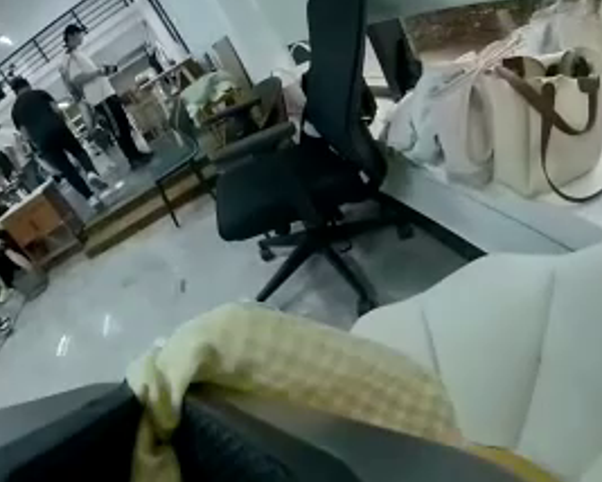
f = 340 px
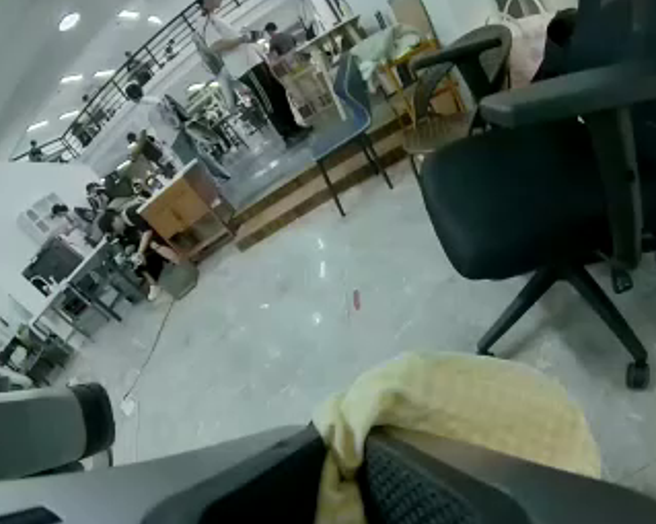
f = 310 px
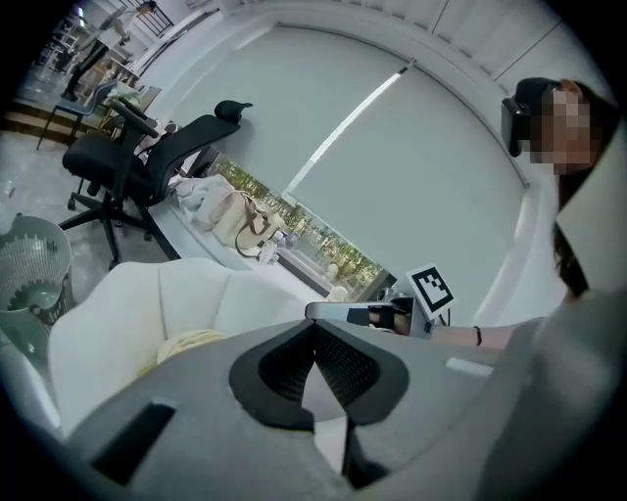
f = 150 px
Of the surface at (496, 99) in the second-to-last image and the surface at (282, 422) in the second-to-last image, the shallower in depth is the surface at (496, 99) in the second-to-last image.
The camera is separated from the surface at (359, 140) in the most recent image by 2.6 feet.
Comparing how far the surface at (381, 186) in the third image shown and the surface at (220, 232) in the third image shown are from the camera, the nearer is the surface at (220, 232) in the third image shown.
